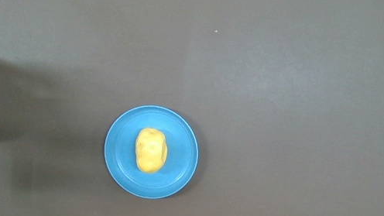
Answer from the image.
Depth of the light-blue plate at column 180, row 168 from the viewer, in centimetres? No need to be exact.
65 cm, roughly.
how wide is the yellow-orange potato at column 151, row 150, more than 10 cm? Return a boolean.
false
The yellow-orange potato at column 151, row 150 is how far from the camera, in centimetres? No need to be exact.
It's about 59 cm away.
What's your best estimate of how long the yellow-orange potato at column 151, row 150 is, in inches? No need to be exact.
Estimated 4 in.
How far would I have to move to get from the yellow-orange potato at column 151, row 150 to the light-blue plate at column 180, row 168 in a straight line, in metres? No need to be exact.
0.08 m
